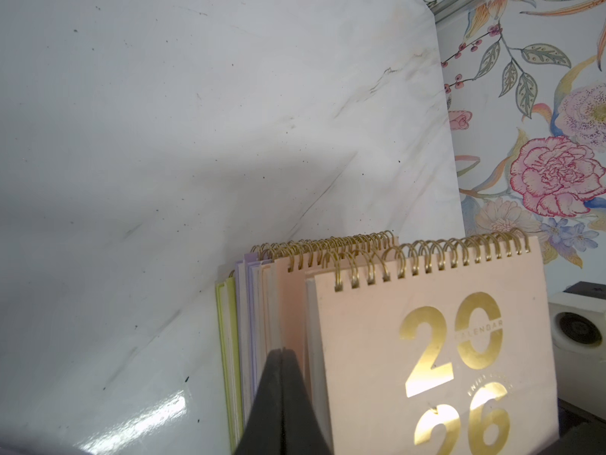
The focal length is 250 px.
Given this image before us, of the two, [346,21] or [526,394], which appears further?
[346,21]

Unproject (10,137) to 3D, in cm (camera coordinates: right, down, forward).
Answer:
(-12.9, -3.7, 10.1)

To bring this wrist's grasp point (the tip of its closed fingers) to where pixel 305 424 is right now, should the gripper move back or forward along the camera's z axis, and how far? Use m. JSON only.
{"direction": "back", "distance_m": 0.032}

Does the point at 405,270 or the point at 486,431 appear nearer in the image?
the point at 405,270

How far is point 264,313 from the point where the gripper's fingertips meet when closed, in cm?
4.5

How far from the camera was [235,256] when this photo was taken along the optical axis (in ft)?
0.59

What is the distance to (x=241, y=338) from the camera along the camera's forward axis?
155mm

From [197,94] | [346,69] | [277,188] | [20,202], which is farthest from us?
[346,69]

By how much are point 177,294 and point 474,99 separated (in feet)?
2.49

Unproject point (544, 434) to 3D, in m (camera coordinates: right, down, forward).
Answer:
(0.138, 0.112, 0.161)

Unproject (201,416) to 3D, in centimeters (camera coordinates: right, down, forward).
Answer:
(-6.3, 10.8, 15.3)

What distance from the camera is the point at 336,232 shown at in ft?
0.88

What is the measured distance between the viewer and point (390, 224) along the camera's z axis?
35.3cm

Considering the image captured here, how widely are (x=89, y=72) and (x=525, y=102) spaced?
0.76 metres

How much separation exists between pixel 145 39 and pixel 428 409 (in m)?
0.24

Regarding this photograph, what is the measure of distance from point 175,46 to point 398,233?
1.063 feet

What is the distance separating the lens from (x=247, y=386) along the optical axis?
15.3cm

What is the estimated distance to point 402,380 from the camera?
0.370 ft

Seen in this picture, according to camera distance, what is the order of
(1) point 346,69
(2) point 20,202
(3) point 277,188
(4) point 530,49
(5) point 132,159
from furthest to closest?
(4) point 530,49 → (1) point 346,69 → (3) point 277,188 → (5) point 132,159 → (2) point 20,202

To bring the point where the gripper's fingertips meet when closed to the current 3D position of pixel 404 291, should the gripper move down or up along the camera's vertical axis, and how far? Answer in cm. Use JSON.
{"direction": "up", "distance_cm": 2.3}

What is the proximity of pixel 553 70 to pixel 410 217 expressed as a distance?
1.529ft

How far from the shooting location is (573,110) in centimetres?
53.6

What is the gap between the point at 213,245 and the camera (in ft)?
0.55

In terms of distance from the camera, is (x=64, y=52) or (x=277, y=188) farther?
(x=277, y=188)

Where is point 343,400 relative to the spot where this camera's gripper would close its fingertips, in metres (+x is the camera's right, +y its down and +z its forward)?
(0.022, 0.012, 0.002)

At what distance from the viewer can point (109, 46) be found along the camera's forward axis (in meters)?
0.13
